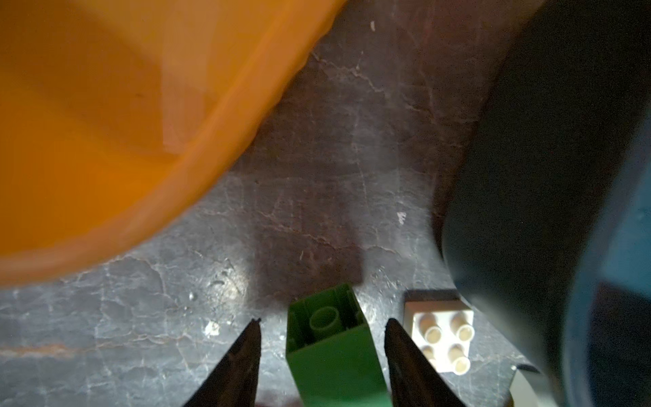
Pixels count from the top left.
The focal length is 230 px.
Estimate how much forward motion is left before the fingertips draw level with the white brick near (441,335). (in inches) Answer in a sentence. The along-axis distance from the fingertips to the white brick near (441,335) works out to 0.3 inches.
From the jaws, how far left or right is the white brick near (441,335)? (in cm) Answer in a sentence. Measured sideways from the fingers, the position of the white brick near (441,335) is 5.8 centimetres right.
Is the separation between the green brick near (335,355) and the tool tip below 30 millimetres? Yep
